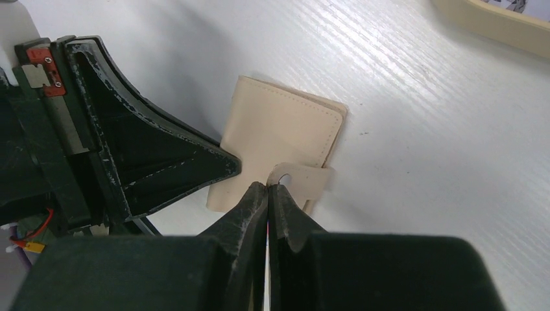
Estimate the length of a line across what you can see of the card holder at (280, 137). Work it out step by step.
True size: about 8.2 cm
Opposite edges: (221, 141), (332, 169)
Size in pixels = sqrt((332 - 221)^2 + (169 - 141)^2) = 114 px
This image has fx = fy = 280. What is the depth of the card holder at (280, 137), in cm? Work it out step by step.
Depth = focal length * true size / size in pixels = 280 * 8.2 / 114 = 20.1 cm
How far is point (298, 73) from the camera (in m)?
0.194
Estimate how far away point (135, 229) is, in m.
0.279
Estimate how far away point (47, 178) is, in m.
0.136
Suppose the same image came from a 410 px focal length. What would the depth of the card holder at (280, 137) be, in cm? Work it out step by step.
Depth = focal length * true size / size in pixels = 410 * 8.2 / 114 = 29.5 cm
